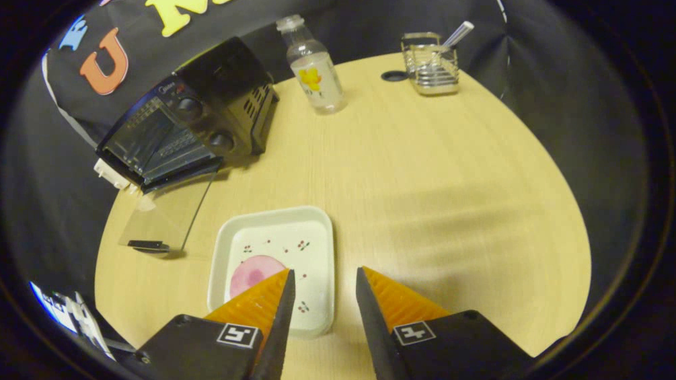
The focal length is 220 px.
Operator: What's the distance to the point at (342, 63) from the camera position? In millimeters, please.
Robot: around 475 mm
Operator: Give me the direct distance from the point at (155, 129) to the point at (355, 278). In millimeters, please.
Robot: around 590 mm
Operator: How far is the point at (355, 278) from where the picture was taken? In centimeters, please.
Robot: around 17.7 cm
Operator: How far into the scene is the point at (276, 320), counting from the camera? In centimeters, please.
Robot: around 7.9 cm
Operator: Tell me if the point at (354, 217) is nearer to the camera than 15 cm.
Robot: no
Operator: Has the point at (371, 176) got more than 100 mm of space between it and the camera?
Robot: yes
